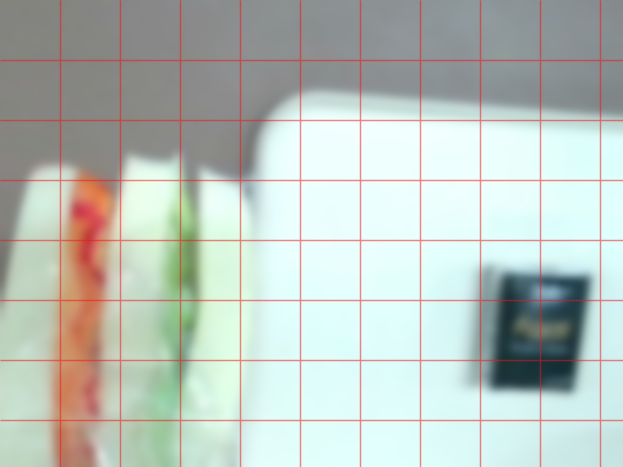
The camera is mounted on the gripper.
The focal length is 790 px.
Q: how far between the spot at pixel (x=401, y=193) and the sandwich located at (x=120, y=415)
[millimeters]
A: 368 mm.
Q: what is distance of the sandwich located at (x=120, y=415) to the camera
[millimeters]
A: 118 mm.
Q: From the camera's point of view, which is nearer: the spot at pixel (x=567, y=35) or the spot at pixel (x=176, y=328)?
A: The spot at pixel (x=176, y=328).
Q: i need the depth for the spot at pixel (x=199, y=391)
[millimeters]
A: 126 mm.
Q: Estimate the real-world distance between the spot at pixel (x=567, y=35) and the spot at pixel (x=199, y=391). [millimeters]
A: 411 mm.
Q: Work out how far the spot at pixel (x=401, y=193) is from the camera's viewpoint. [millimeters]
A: 473 mm.
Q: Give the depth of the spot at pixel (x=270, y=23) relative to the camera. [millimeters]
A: 451 mm.
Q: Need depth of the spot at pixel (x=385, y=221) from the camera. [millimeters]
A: 474 mm.
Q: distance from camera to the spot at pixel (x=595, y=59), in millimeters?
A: 483 mm.
